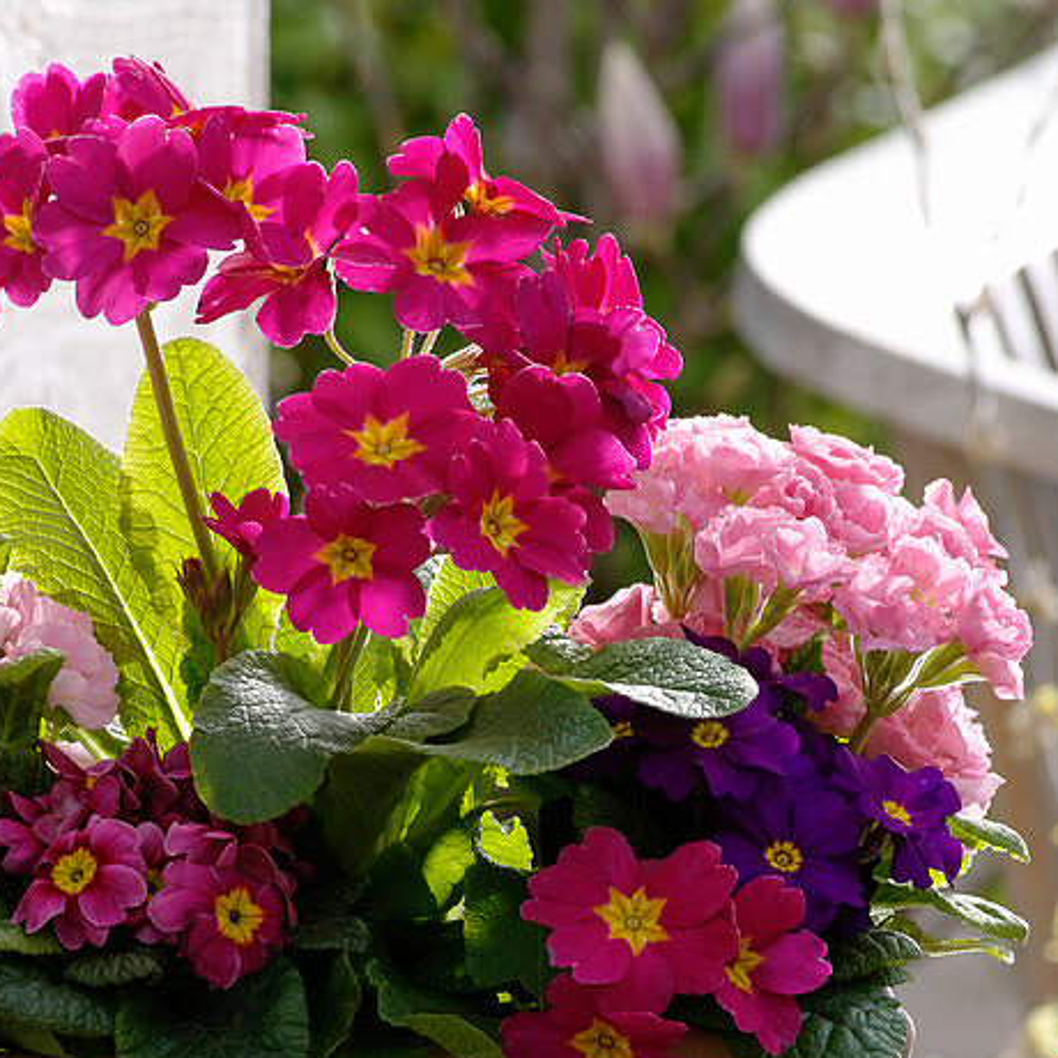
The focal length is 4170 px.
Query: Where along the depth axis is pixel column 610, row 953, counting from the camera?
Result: 96.1 cm
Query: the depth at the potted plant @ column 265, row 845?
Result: 99.6 cm
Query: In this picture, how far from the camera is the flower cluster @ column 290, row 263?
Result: 95.7 cm
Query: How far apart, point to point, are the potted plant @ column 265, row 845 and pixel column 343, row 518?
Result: 8.9 cm
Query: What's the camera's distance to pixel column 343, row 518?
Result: 95.2 cm
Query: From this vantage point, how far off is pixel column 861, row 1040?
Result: 99.7 cm
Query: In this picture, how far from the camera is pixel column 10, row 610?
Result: 99.9 cm
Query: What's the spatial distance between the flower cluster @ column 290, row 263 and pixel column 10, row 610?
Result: 11.2 cm
